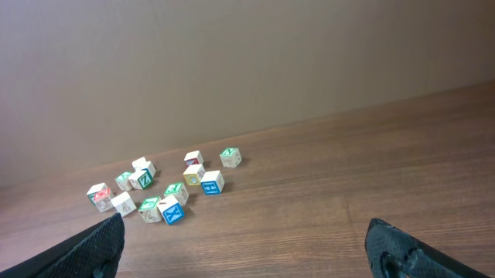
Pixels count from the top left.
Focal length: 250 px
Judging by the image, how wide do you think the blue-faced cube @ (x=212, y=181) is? 3.9 cm.
